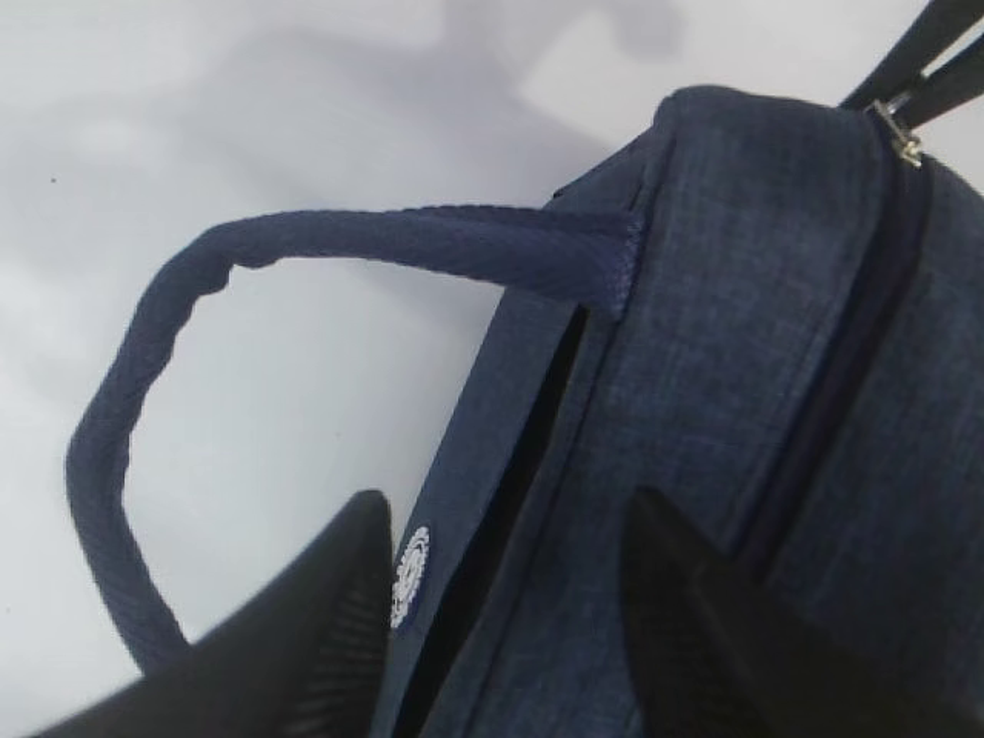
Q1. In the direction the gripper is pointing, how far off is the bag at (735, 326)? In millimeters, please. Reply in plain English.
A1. About 23 mm.

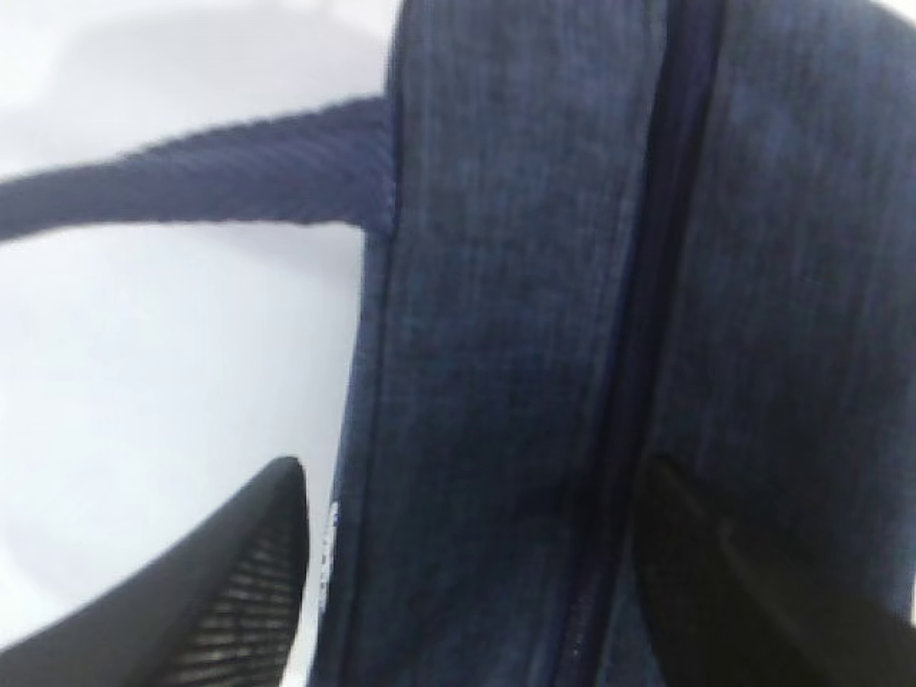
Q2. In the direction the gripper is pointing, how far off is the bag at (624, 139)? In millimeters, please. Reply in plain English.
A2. About 11 mm.

